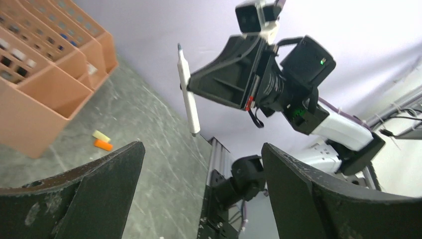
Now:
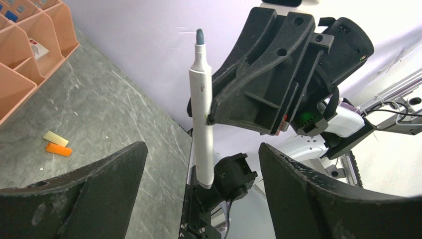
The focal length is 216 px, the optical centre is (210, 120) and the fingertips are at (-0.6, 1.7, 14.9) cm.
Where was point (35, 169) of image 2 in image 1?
[86, 157]
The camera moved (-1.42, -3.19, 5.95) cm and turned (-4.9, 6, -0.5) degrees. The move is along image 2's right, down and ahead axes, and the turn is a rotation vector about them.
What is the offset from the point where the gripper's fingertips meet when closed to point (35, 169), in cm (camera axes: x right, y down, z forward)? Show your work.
Same point in image 1: (86, 157)
Lens distortion: small
With the camera's turn undone = (86, 157) rotated by (4.9, -6, 0.5) degrees = (55, 139)
Disparity in y = 139 − 169 = -30 px
Pixels from centre = 139 − 120 = 19 px
Depth = (focal length × move down − pixels from centre × move ahead) / disparity = (216 × (-3.19) − 19 × 5.95) / (-30) = (-689.04 − 113.05) / (-30) = -802.09 / (-30) = 26.7 cm
Right of the camera ≈ -22.1 cm
Down from the camera ≈ 6.1 cm
Offset = (right, down, depth) − fingertips = (-22.1, 6.1, 26.7) − (-0.6, 1.7, 14.9) = (-21.5, 4.4, 11.8) cm
Between the fingers? no
